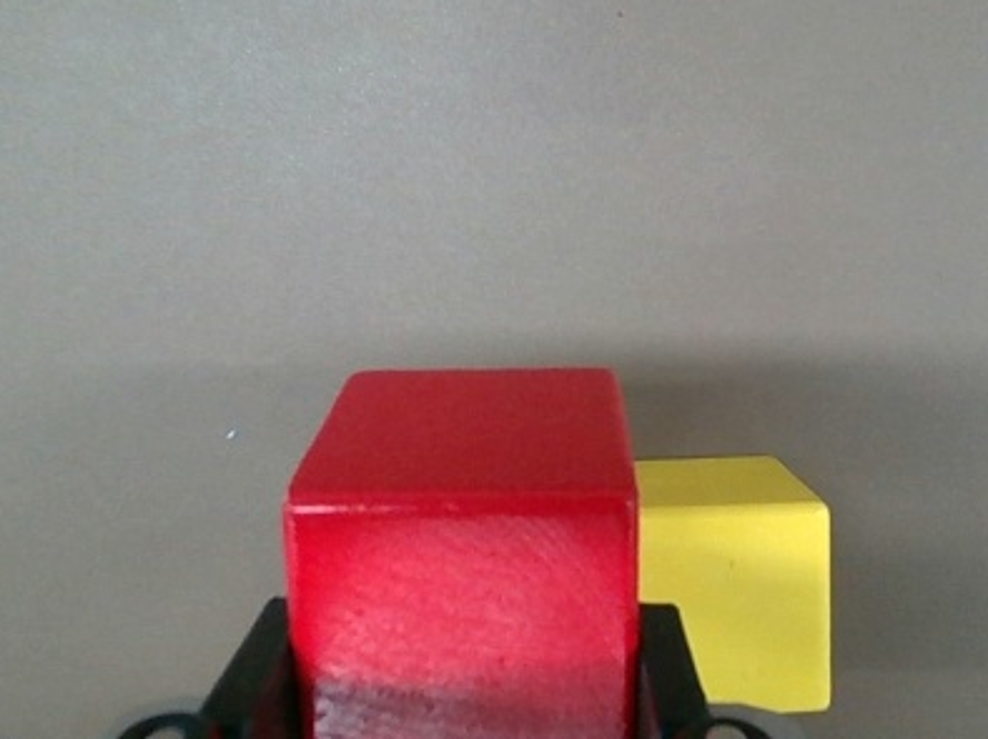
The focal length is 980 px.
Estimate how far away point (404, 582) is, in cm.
13.5
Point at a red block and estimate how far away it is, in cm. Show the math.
Position in the image: (460, 512)
Edges: (289, 576), (635, 576)
Apparent size = 635 - 289 = 346 px
Real size: about 4.8 cm
Distance from the camera = focal length * real size / apparent size = 980 * 4.8 / 346 = 13.6 cm
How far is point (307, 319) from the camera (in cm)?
26.6
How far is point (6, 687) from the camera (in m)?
0.271
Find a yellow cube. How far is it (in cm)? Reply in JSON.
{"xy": [733, 527], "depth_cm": 22.0}
